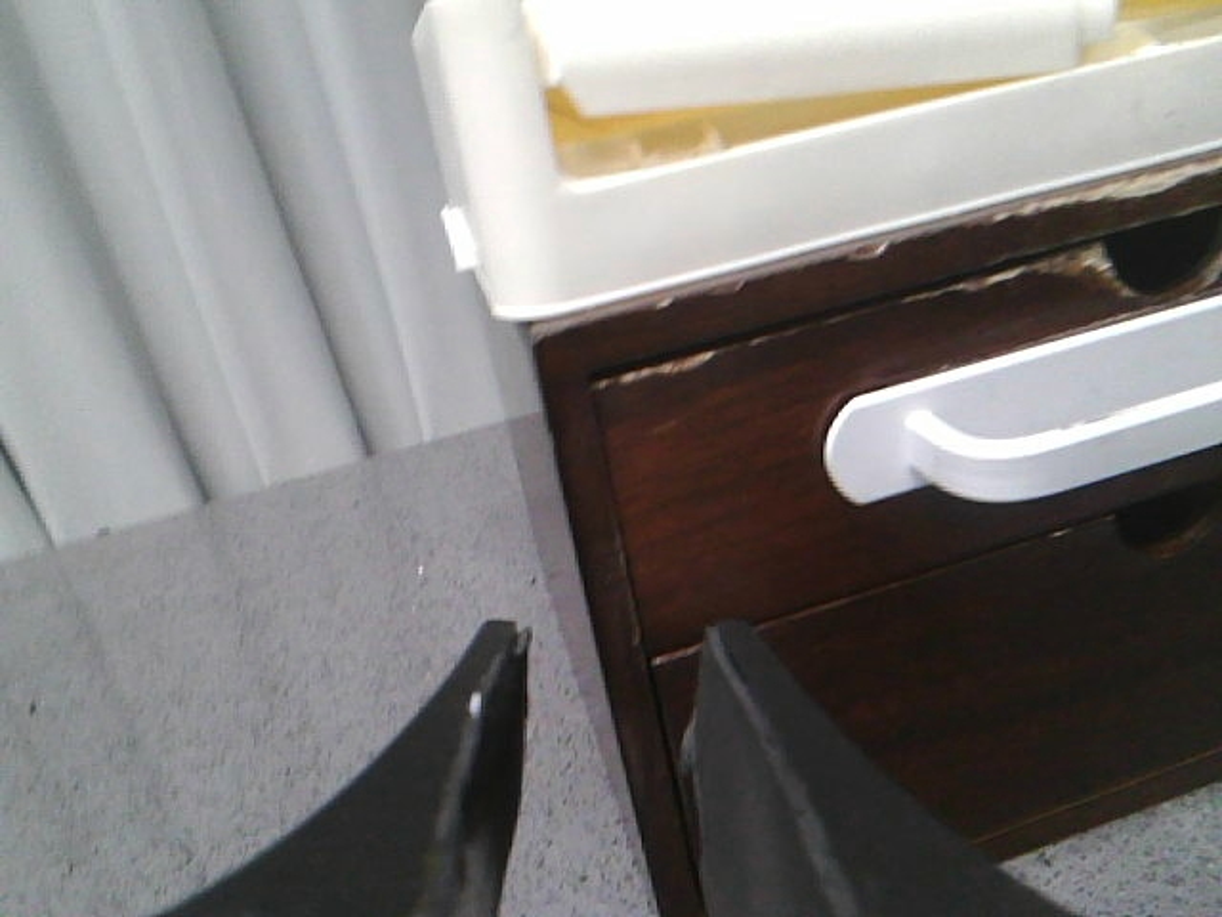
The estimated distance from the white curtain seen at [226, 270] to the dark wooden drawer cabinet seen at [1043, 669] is 60.6 centimetres.
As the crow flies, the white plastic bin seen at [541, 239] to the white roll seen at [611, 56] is 4.4 centimetres.
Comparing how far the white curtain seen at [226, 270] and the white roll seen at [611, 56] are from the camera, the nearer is the white roll.
